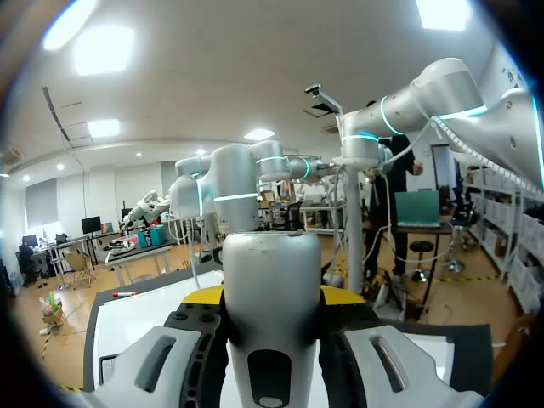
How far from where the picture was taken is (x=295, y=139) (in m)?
4.937

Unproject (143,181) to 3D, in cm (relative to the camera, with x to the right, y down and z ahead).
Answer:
(-373.7, -82.7, 399.4)

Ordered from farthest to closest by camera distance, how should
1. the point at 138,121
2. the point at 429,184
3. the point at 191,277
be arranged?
1. the point at 429,184
2. the point at 138,121
3. the point at 191,277

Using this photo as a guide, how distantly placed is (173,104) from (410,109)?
2.965 meters

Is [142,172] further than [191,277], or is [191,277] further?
[142,172]

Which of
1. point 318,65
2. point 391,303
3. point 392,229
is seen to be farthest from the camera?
point 318,65

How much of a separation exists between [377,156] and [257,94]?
101.86 inches

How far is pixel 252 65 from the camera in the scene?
1641 mm

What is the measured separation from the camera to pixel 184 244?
443.5 centimetres

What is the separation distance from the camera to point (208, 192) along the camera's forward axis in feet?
1.379

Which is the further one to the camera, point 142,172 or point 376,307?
point 142,172

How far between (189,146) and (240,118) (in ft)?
5.215

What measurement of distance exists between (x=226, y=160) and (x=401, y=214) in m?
1.287

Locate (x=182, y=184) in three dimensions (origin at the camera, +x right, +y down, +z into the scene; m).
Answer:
(-0.236, -0.065, 0.404)

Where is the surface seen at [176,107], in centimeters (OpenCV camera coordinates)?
(-159.6, -165.2, 219.7)

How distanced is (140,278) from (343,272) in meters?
2.668

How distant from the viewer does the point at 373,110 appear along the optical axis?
36.3 centimetres

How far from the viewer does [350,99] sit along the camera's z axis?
2576mm

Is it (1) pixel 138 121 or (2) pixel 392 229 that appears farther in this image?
(1) pixel 138 121

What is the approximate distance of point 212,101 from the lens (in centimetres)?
233.1

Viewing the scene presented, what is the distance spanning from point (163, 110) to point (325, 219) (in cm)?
391.2

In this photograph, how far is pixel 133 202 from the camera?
12.101 ft

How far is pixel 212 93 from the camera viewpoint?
6.932 ft
